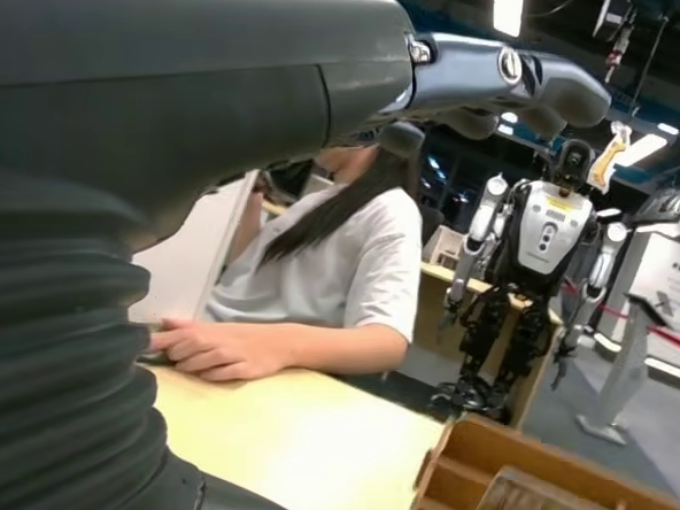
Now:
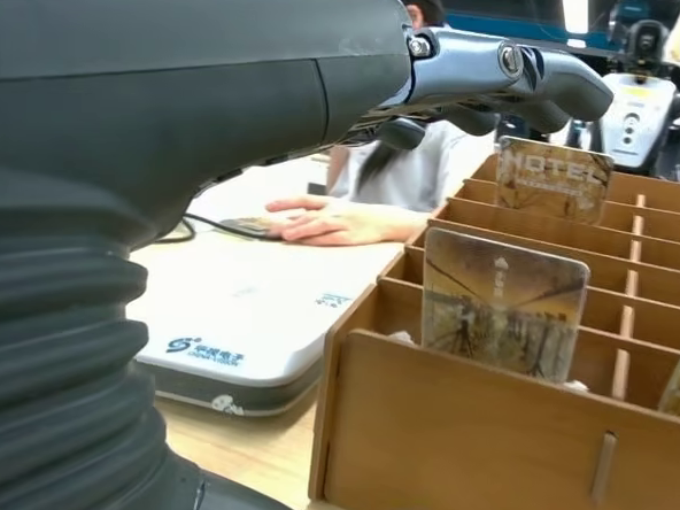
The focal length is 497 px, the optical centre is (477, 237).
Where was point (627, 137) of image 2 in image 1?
[543, 244]
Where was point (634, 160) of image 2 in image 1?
[545, 267]
